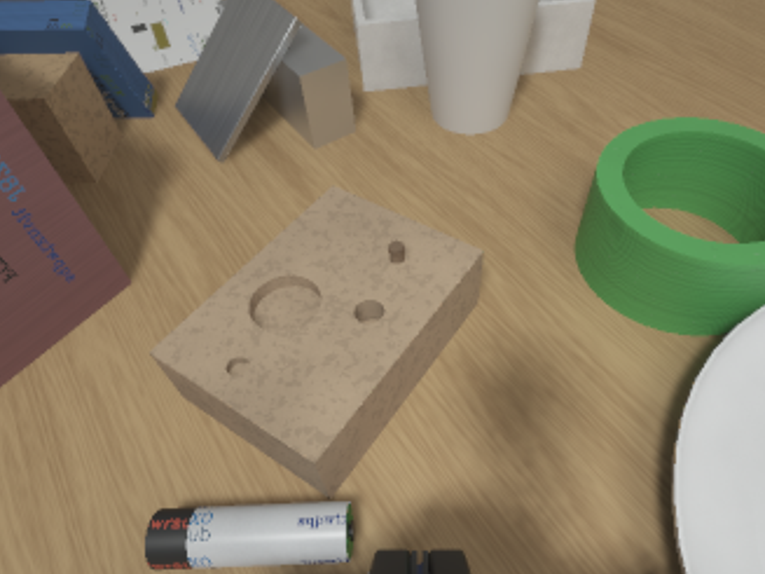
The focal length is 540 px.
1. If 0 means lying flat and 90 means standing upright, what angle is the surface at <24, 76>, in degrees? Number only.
0
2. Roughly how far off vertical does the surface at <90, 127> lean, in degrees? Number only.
0
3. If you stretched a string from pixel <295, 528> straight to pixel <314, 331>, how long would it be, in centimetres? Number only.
7
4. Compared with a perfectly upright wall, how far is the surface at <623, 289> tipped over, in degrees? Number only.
0
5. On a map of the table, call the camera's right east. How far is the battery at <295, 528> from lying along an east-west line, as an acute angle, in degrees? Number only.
0
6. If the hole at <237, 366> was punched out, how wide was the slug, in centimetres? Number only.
1
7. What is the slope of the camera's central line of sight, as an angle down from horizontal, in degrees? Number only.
49
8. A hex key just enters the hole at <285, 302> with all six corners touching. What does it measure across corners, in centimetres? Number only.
3
